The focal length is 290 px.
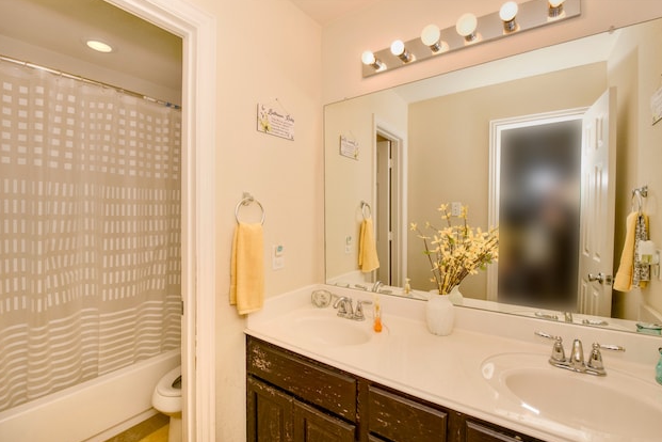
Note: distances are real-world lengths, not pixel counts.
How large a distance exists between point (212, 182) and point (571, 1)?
61.1 inches

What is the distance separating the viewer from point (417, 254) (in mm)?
1529

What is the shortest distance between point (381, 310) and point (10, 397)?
193 cm

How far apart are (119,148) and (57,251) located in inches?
26.5

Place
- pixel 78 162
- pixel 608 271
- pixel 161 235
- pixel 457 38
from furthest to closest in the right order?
pixel 161 235 > pixel 78 162 > pixel 457 38 > pixel 608 271

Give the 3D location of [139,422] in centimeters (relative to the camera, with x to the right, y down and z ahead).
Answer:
(-125, 131, 190)

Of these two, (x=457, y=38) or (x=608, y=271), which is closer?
(x=608, y=271)

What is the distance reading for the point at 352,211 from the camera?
1.74 metres

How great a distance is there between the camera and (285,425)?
1.23 metres

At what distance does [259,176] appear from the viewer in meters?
1.43

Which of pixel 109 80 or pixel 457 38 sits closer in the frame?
pixel 457 38

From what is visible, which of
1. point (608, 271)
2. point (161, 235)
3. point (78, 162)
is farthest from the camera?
point (161, 235)

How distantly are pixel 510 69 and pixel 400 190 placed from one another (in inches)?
27.6

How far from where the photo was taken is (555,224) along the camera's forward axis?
121cm

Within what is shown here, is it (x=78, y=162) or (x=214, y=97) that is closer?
(x=214, y=97)

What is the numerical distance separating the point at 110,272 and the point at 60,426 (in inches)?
32.0

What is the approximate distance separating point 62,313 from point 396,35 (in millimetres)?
2338

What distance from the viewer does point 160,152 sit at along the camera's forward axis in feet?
6.48

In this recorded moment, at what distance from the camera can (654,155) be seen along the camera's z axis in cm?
100

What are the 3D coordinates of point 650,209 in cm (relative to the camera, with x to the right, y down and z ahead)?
(109, -4, 101)

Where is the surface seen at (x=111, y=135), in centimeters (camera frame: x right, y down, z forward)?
(-134, -52, 176)

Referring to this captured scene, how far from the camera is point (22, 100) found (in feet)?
4.79

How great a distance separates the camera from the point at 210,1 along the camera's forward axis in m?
1.21
